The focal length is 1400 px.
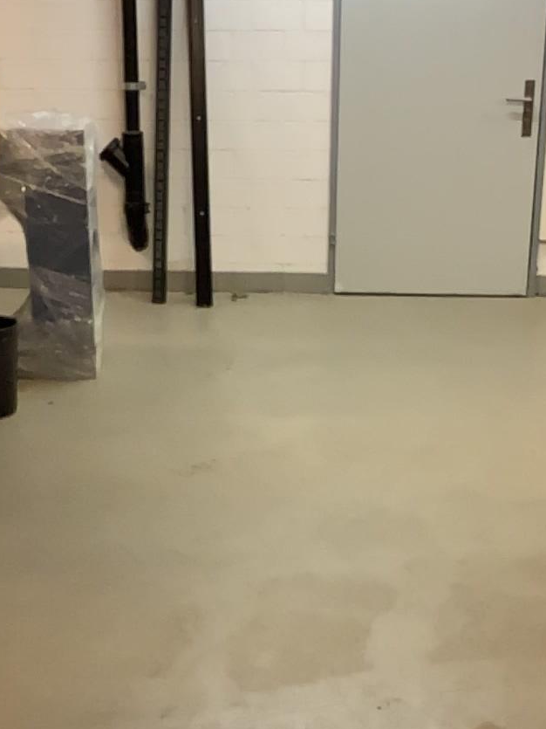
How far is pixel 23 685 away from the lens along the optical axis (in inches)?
129

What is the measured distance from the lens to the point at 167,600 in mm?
3748

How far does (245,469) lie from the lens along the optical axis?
4.76 metres

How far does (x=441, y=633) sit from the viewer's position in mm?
3561
